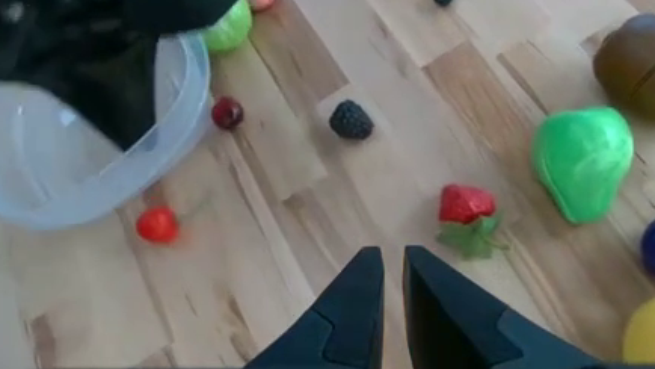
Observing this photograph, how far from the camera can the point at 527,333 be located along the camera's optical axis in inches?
2.55

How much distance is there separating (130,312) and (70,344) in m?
0.044

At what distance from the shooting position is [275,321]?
0.951ft

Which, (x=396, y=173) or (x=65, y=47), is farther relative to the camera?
(x=396, y=173)

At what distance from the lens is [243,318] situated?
0.295m

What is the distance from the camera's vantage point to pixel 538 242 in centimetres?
26.9

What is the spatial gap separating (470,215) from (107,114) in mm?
190

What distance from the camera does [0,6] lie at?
18.5 centimetres

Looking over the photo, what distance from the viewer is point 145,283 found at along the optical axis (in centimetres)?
31.7

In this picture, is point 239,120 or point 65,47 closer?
point 65,47

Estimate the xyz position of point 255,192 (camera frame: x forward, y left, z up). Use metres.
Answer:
(0.321, 0.046, -0.005)

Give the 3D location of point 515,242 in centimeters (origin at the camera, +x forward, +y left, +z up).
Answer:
(27.2, -10.6, -3.3)

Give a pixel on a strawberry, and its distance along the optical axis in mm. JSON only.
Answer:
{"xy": [465, 204], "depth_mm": 259}

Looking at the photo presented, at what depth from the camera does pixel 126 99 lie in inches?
9.35

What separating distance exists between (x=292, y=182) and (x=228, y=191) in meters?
0.044

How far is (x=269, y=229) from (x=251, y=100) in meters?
0.095

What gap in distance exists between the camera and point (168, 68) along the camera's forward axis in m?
0.308

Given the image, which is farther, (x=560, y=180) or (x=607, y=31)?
(x=607, y=31)

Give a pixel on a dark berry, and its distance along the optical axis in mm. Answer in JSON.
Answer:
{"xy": [352, 118], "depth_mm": 304}

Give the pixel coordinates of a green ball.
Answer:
(224, 21)
